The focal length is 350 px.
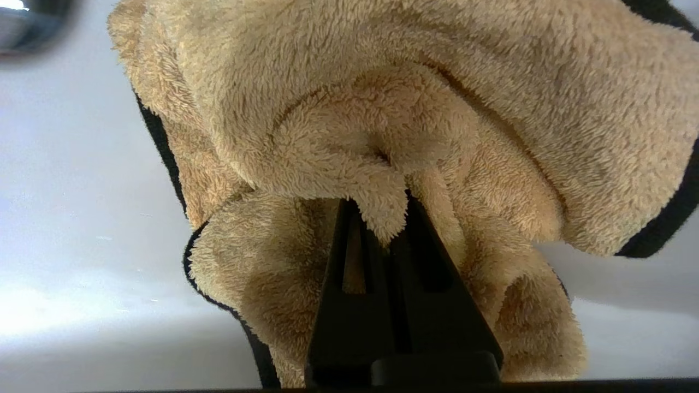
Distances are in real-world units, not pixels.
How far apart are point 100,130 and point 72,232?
4.9cm

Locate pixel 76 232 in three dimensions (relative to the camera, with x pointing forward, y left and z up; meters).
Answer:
(0.154, 0.122, -0.015)

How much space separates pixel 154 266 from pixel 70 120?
69 millimetres

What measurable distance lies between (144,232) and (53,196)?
0.042 meters

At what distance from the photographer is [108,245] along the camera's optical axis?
155 millimetres

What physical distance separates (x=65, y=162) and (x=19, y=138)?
0.019m

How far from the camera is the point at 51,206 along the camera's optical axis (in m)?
0.152

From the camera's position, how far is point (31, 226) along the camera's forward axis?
0.505ft

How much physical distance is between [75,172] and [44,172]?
0.013 metres

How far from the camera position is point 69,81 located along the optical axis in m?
0.139

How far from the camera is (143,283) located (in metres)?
0.158

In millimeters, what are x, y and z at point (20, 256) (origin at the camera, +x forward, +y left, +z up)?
(158, 150, -27)

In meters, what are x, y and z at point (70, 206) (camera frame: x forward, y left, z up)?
(0.151, 0.122, -0.004)

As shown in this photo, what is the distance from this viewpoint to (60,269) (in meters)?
0.159

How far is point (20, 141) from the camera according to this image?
145 millimetres

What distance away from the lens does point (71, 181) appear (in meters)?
0.149

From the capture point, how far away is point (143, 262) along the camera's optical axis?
0.156m
